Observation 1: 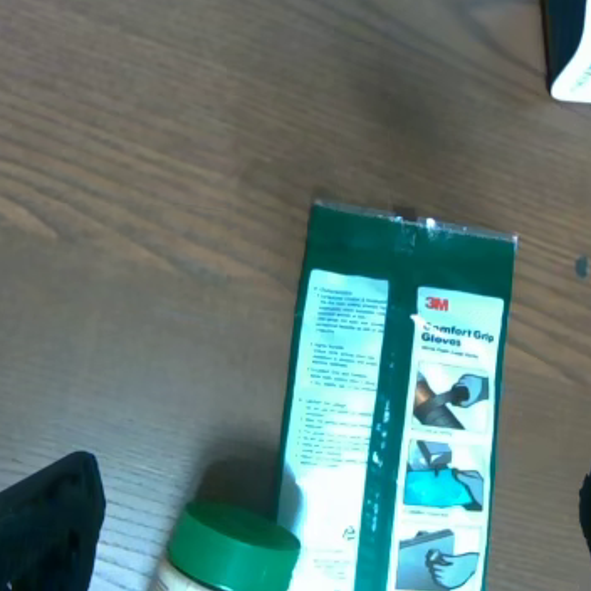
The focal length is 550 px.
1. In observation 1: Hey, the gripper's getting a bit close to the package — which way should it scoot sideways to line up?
Right
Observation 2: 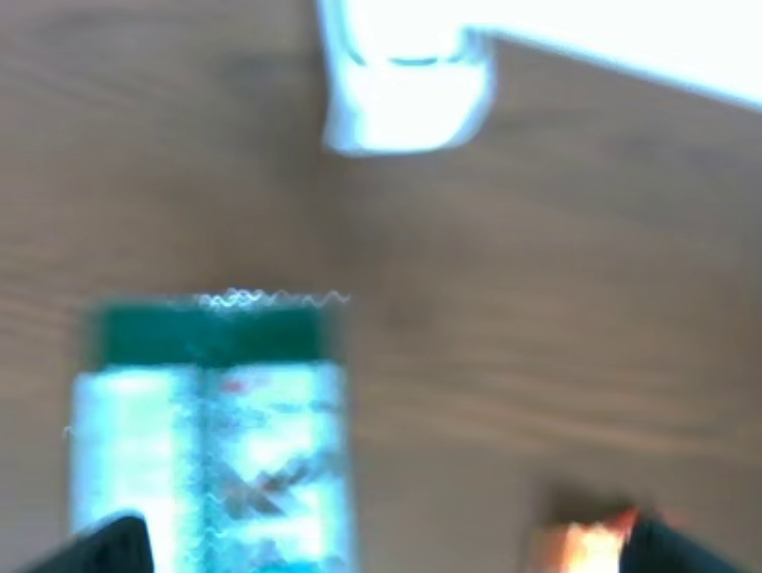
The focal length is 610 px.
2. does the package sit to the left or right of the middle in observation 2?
Left
